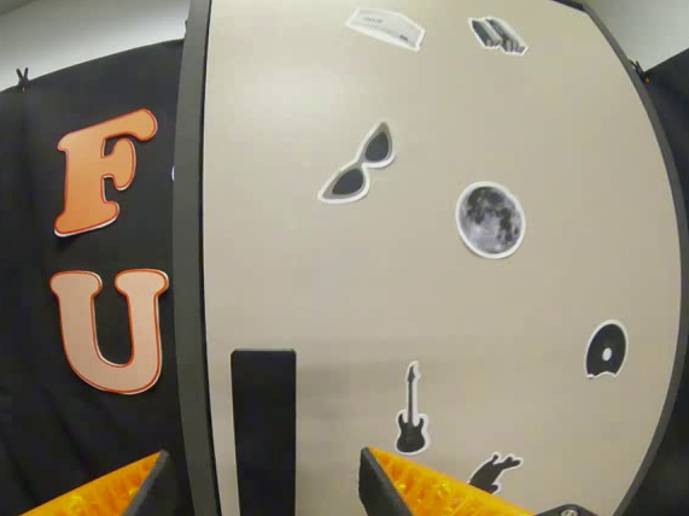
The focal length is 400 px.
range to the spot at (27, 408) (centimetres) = 65
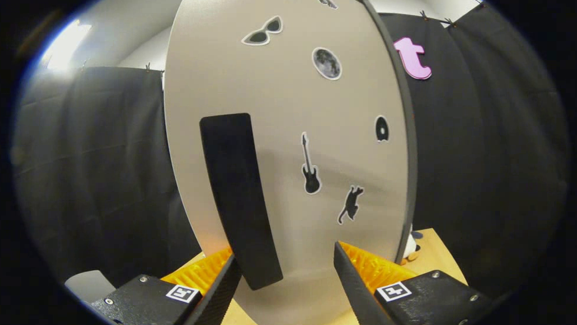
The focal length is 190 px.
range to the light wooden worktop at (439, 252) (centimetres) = 50
